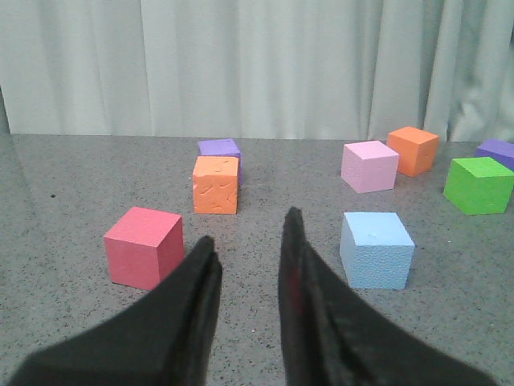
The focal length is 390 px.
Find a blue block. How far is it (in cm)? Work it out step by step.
Location: (377, 245)
Endpoints: (376, 288), (377, 213)
Apparent span = √((377 - 376)² + (288 - 213)²) = 75 px
True span ≈ 8.3 cm
Depth = focal length · true span / apparent span = 390 · 8.3 / 75 = 43.2 cm
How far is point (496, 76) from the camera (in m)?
0.754
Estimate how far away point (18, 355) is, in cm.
34.8
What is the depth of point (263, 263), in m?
0.464
